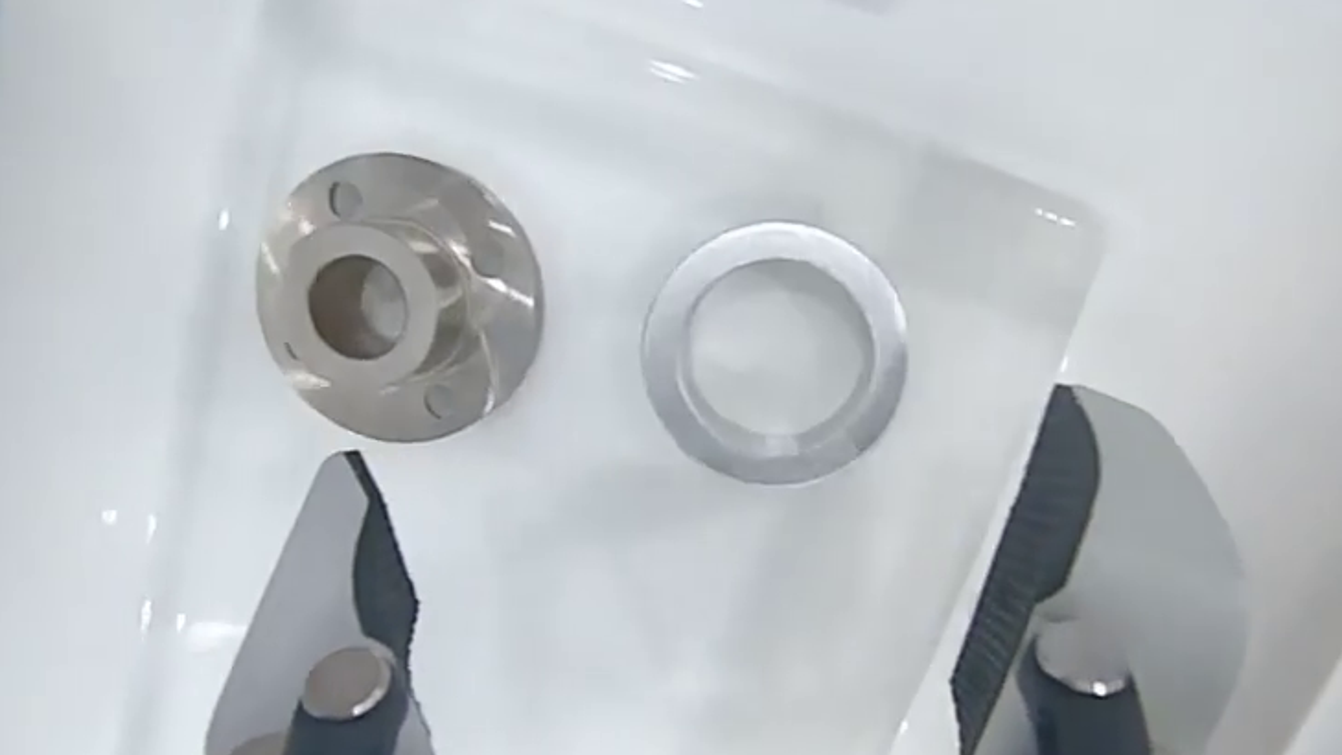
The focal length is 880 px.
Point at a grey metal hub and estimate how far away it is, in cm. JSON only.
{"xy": [398, 282], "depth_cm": 16.6}
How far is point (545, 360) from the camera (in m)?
0.182
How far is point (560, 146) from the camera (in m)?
0.173
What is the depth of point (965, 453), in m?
0.181
